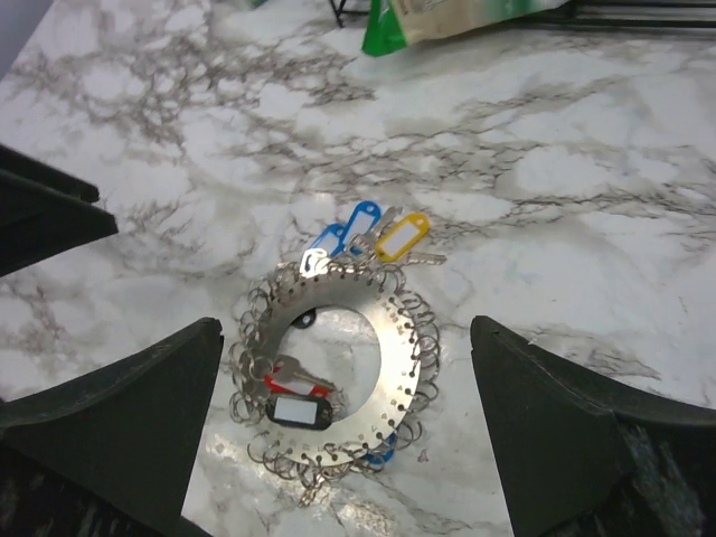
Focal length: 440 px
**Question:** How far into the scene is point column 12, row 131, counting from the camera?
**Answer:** That's 21.5 inches.

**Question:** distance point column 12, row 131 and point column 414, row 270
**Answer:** ~21.8 inches

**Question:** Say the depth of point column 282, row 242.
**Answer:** 14.8 inches.

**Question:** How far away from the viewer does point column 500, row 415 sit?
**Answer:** It's roughly 4.7 inches from the lens.

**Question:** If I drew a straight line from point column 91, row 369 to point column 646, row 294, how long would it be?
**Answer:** Close to 17.5 inches.

